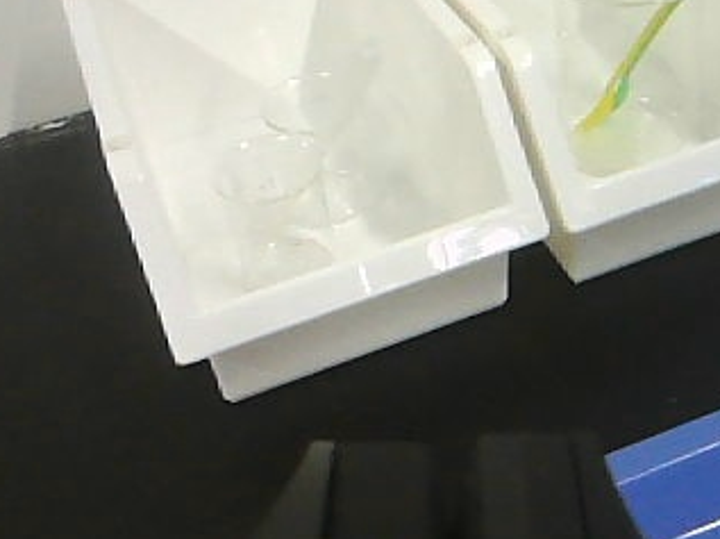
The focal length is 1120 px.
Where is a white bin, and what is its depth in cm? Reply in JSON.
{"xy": [191, 23], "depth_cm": 58.8}
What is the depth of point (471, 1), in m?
0.489
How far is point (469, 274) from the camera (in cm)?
47.4
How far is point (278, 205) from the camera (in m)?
0.533
